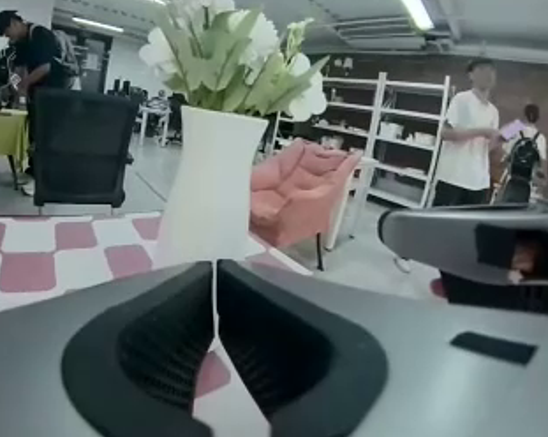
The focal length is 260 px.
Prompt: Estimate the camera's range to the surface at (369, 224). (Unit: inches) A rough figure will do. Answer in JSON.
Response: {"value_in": 130}

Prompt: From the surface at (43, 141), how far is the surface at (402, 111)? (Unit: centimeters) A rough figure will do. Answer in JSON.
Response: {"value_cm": 449}

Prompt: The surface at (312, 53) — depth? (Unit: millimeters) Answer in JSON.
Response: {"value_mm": 4651}

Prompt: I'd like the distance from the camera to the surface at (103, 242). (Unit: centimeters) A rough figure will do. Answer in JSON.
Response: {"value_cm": 38}

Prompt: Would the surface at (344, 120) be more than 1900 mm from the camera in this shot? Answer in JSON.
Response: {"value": true}

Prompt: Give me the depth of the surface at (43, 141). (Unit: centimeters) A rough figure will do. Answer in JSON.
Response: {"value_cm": 89}

